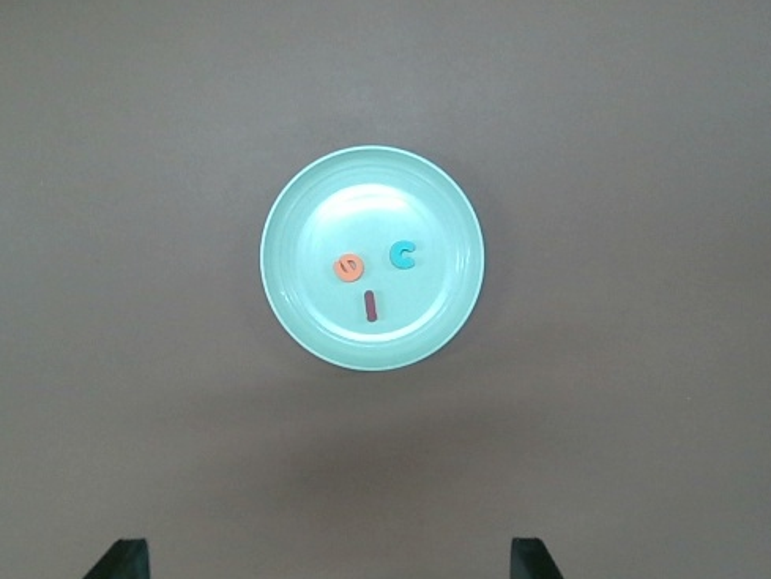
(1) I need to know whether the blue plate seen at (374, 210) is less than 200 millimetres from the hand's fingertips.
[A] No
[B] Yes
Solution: [A] No
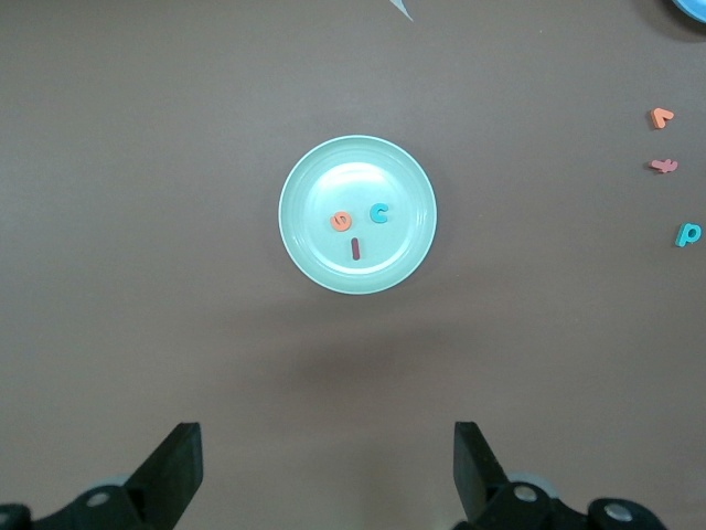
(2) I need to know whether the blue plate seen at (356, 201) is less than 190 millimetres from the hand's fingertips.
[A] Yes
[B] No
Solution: [B] No
